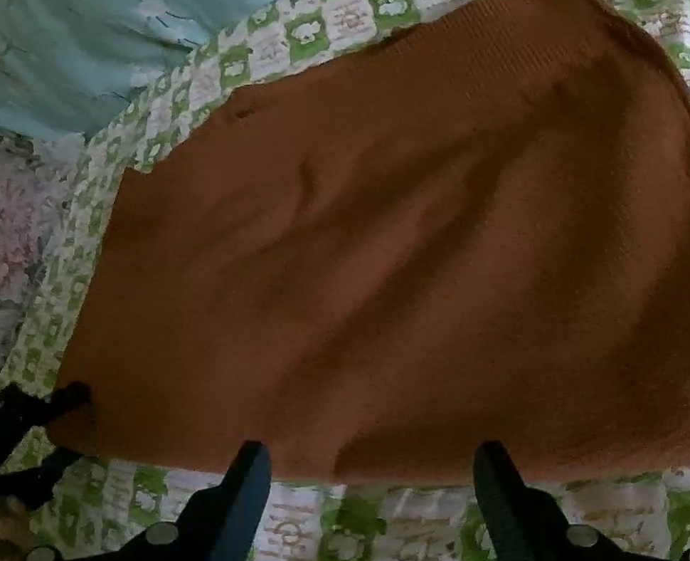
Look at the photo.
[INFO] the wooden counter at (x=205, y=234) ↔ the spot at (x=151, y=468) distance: No wooden counter in view
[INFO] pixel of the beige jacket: No beige jacket in view
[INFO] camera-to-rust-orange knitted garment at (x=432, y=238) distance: 22 cm
